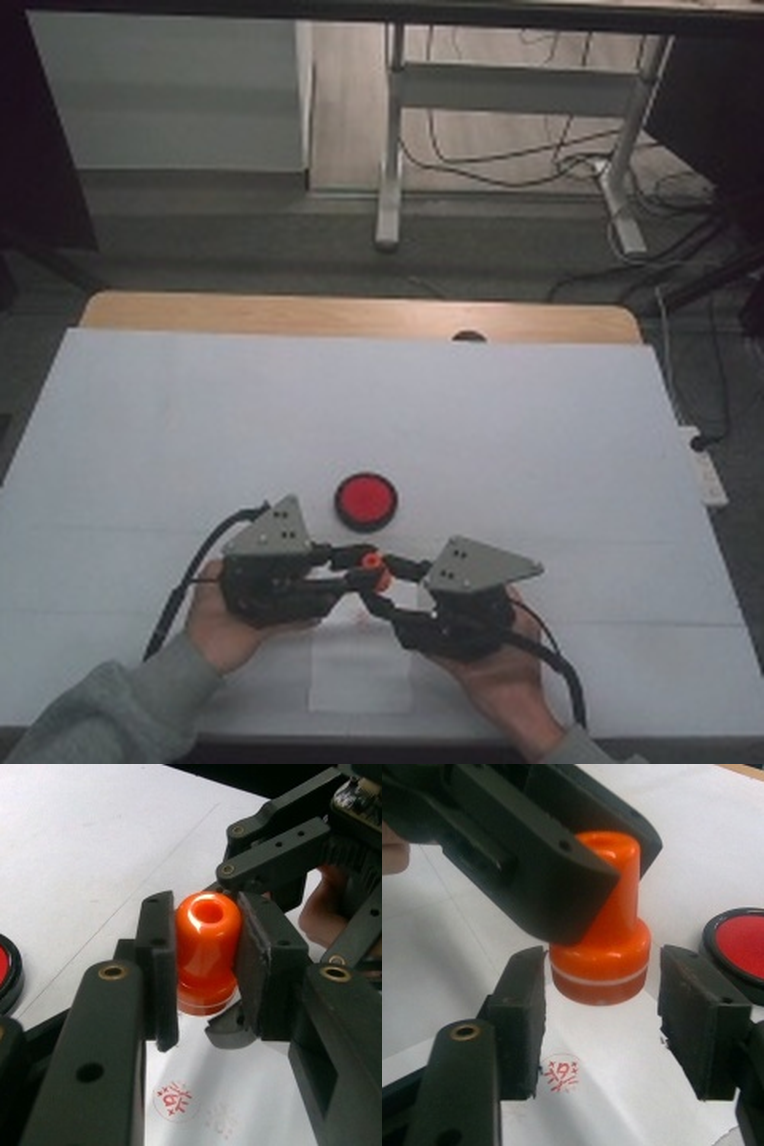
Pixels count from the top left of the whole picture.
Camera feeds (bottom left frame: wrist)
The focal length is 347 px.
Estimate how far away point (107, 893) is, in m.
0.259
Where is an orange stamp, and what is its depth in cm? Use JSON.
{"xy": [207, 951], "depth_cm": 10.1}
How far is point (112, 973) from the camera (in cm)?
7.8
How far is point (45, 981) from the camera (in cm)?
19.9
